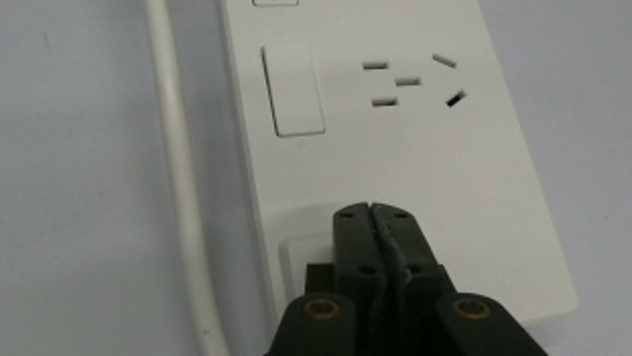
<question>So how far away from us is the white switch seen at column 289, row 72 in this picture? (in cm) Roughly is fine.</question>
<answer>The camera is 13 cm from the white switch seen at column 289, row 72.</answer>
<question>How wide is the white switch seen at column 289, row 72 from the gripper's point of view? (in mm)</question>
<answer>About 13 mm, judging by the image.</answer>
